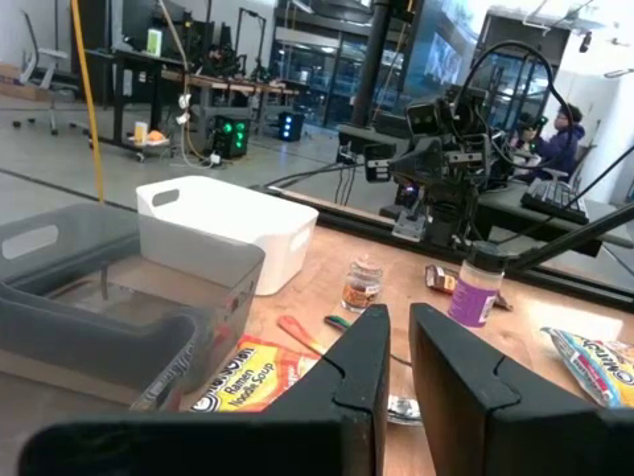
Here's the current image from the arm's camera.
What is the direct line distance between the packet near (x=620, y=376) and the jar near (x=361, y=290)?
about 27.5 cm

